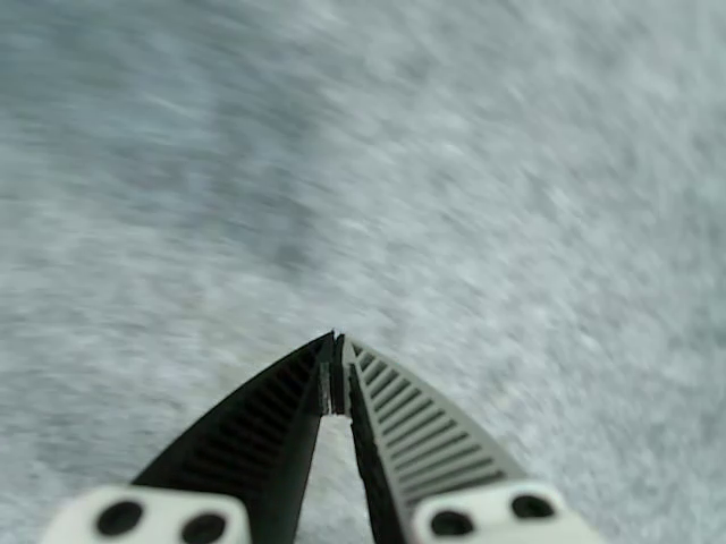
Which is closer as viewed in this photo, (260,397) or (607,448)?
(260,397)

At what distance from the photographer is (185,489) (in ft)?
0.257

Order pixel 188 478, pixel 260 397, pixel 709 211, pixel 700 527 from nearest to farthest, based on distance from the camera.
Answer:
pixel 188 478 < pixel 260 397 < pixel 709 211 < pixel 700 527

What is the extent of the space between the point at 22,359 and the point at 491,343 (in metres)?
0.137

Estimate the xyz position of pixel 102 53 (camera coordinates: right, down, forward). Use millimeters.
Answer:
(-57, -48, 112)

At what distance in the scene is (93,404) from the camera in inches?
6.23

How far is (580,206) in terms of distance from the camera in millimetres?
126

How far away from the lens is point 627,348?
14.5 centimetres

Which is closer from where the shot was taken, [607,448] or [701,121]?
[701,121]

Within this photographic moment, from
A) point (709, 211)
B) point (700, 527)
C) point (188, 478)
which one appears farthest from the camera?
point (700, 527)

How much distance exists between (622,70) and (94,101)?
0.118 meters

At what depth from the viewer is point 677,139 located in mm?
119

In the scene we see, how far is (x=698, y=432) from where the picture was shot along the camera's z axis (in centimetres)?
15.9

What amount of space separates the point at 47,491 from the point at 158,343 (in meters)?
0.081

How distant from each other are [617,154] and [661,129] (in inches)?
0.42

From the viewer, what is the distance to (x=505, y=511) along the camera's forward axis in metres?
0.073

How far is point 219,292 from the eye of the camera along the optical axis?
13.9 centimetres

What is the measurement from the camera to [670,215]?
0.127m

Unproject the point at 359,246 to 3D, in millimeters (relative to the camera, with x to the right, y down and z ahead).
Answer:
(-1, -7, 132)

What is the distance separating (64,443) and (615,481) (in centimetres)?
18.1

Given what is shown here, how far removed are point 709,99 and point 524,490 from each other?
97 mm

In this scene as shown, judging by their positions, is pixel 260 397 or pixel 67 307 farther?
pixel 67 307

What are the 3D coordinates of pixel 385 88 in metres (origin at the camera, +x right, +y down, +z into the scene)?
(0.005, -0.041, 0.115)
